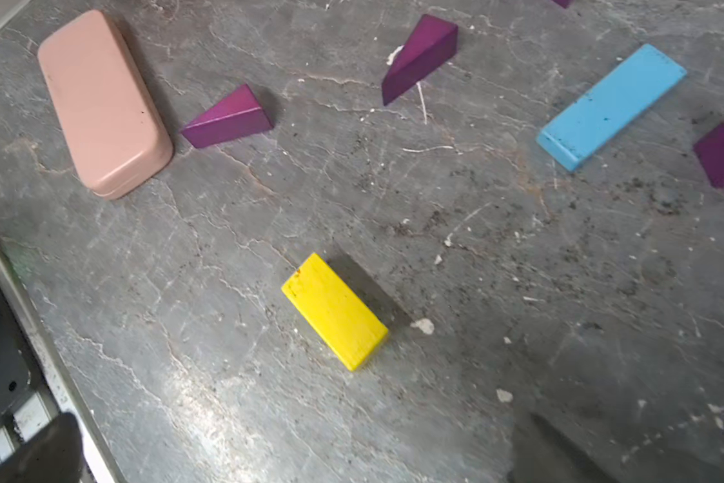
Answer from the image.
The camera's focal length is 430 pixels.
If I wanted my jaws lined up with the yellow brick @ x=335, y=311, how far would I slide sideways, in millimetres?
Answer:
15 millimetres to the right.
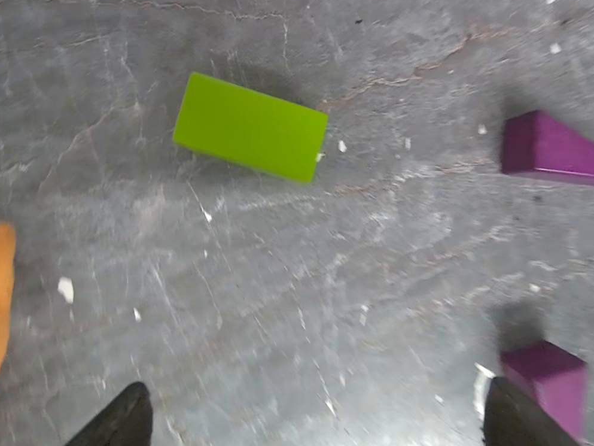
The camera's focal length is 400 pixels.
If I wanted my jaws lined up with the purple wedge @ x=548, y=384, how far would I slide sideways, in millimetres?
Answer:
96 millimetres to the right.
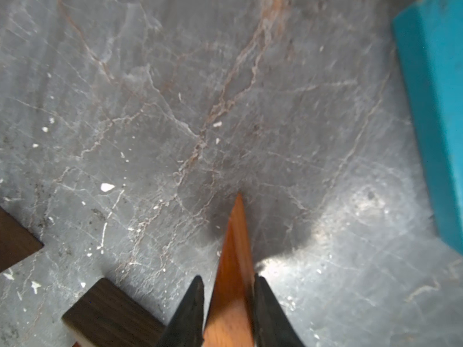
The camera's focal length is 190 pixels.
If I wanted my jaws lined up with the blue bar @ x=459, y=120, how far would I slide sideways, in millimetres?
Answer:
76 millimetres to the right.
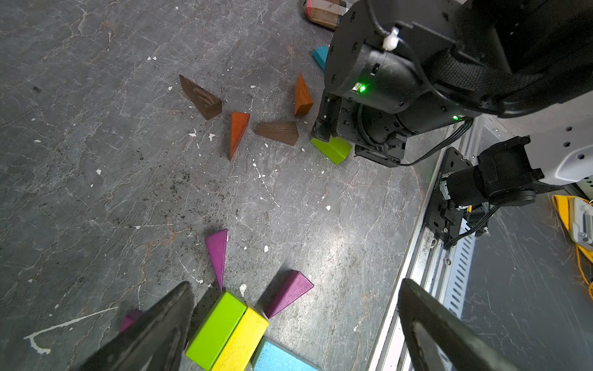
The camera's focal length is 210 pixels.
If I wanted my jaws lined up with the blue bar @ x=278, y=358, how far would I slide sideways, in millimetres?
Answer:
19 millimetres to the left.
